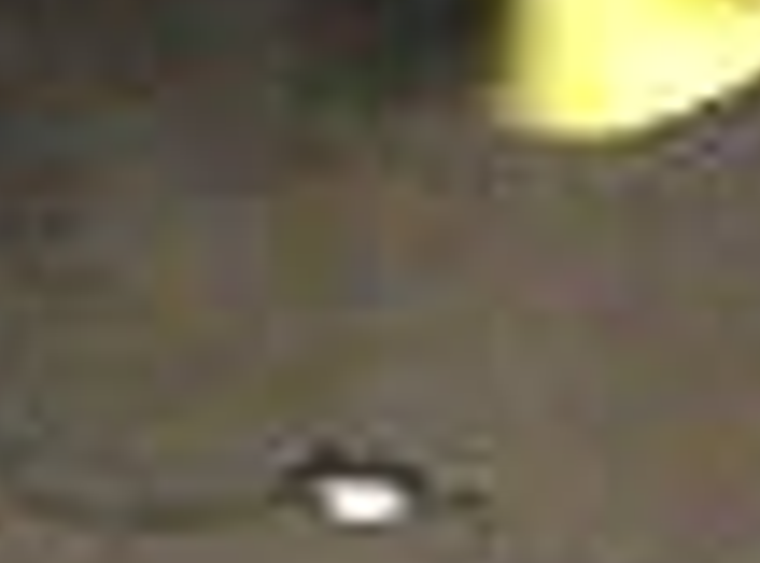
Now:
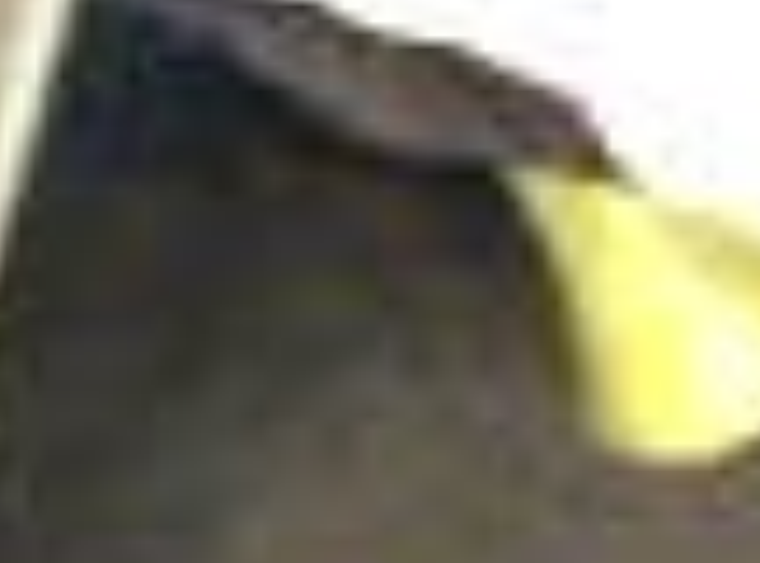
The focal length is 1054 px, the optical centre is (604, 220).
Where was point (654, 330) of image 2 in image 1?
[583, 13]
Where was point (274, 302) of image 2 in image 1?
out of view
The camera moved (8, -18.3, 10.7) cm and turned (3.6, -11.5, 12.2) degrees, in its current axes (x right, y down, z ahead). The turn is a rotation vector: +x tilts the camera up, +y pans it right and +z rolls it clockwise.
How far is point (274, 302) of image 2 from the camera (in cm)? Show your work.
In image 1: out of view, so can't triangulate
Depth ≈ 97.5 cm
